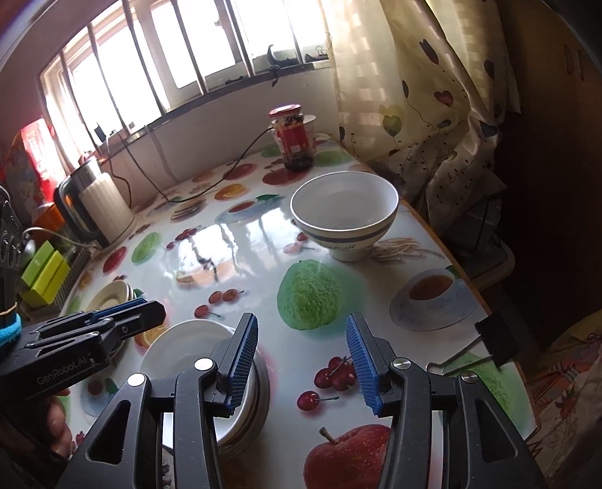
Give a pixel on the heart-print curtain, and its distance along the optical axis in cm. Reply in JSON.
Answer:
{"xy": [415, 93], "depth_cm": 43.1}

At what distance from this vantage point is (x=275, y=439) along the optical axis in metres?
0.14

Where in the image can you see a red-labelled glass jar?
(293, 136)

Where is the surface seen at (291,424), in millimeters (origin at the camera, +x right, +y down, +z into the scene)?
(-8, 145, 150)

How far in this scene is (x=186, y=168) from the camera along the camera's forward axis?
64.4cm

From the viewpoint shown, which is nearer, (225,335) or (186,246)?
(225,335)

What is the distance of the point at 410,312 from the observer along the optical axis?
0.654 ft

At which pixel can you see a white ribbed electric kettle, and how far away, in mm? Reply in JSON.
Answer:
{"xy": [105, 204], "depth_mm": 431}

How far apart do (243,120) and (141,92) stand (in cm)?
35.2

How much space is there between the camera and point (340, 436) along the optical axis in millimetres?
134

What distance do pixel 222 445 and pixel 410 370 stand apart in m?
0.13

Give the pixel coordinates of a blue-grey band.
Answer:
(344, 239)

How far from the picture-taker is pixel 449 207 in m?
0.46

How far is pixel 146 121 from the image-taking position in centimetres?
53.5

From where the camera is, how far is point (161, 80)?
51.0cm

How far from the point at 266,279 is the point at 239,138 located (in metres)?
0.51

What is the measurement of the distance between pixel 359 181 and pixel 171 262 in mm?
319

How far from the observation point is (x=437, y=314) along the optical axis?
0.19m

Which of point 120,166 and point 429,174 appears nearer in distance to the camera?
point 429,174

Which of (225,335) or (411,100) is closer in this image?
(225,335)

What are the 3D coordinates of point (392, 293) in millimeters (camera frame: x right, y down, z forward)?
(92, 48, 220)
